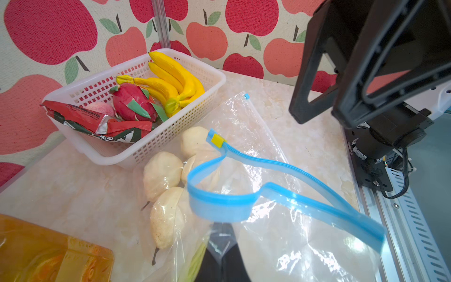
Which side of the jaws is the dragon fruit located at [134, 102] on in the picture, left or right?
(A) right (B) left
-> (B) left
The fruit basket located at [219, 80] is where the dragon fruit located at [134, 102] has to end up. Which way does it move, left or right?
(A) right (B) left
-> (A) right
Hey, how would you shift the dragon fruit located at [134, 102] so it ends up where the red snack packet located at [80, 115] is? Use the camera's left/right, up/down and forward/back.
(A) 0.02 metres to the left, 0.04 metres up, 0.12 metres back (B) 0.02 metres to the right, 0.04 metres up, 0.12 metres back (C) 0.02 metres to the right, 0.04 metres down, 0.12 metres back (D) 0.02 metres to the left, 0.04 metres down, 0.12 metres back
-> (D) 0.02 metres to the left, 0.04 metres down, 0.12 metres back
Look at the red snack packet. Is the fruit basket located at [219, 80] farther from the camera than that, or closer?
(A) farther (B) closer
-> (A) farther
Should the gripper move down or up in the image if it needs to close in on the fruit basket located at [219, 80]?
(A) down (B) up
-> (B) up
